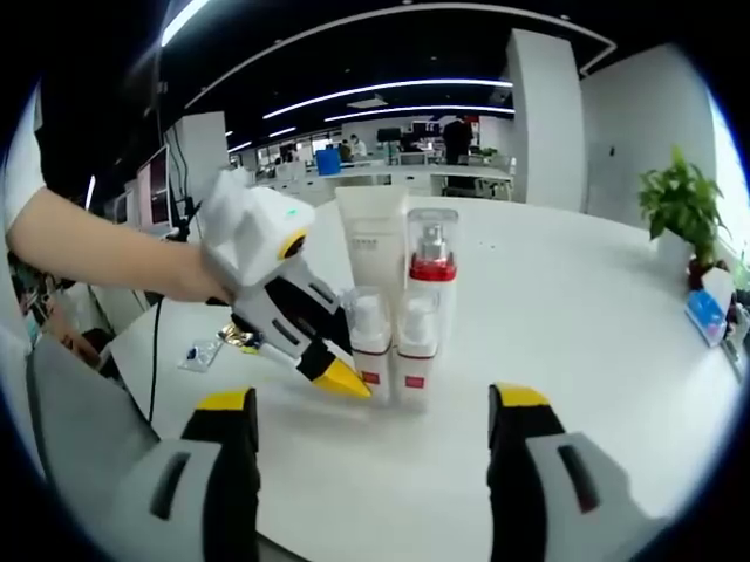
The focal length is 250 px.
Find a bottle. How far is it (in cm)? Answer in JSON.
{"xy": [366, 307], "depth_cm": 15.9}
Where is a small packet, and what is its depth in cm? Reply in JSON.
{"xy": [202, 354], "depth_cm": 28.7}
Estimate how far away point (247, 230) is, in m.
0.135
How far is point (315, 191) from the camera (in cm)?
267.9
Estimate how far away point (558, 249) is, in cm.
47.9
